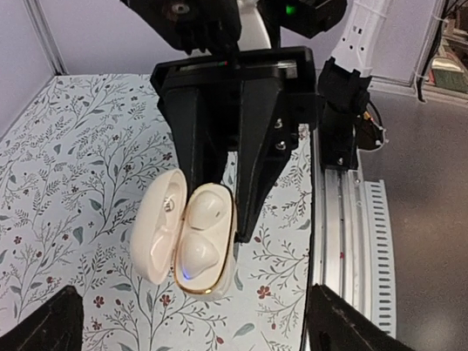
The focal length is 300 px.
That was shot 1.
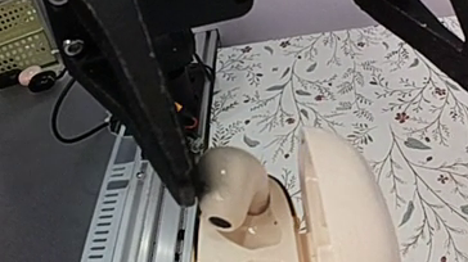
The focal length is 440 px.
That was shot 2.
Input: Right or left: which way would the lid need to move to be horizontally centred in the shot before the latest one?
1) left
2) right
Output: 2
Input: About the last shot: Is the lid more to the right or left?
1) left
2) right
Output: 2
